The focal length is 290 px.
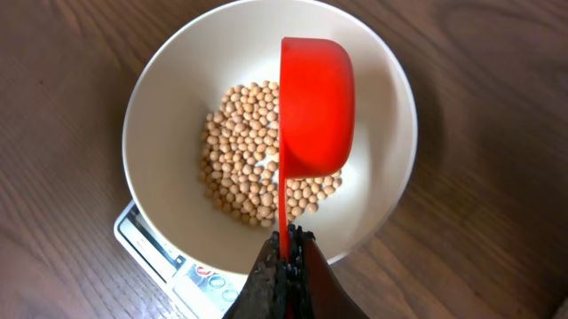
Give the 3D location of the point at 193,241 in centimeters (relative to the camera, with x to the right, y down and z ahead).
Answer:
(-4.9, 4.7, 16.3)

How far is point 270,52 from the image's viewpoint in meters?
0.211

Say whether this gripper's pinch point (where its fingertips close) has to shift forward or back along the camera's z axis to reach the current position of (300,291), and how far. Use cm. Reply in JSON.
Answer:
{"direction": "back", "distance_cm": 3.1}

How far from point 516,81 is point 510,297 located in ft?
0.594

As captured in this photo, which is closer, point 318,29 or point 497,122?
point 318,29

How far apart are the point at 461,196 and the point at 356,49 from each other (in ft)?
0.511

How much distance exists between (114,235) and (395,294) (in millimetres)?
247

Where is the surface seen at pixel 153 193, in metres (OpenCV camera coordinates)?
(-0.076, 0.021, 0.171)

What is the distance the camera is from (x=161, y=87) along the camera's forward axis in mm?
188

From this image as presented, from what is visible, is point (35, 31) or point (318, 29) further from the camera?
point (35, 31)

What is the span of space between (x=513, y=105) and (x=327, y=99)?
0.785ft

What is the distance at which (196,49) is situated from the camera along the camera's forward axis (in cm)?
19.3

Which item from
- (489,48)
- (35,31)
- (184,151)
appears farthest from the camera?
(35,31)

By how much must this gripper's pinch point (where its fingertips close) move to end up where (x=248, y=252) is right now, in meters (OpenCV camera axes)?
(-0.020, 0.022, 0.076)

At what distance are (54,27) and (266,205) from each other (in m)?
0.324

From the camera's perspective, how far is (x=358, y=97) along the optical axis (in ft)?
0.646

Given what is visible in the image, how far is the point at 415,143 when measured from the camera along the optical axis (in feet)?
0.485

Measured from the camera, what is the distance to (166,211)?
6.70 inches

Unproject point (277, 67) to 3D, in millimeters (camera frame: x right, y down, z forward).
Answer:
(-3, -69, 221)

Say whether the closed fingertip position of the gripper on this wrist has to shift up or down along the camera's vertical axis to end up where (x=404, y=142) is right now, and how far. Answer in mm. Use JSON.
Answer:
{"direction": "up", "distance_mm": 43}

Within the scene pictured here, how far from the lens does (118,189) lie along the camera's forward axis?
26.8cm

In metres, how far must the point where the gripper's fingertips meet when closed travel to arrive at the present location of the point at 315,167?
0.036

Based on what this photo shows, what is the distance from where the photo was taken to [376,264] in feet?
0.762

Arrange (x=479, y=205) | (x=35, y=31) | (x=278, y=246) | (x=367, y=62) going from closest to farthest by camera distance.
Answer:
(x=278, y=246), (x=367, y=62), (x=479, y=205), (x=35, y=31)

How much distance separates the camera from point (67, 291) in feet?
0.830

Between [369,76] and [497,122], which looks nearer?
[369,76]

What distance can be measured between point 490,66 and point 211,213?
0.901 feet
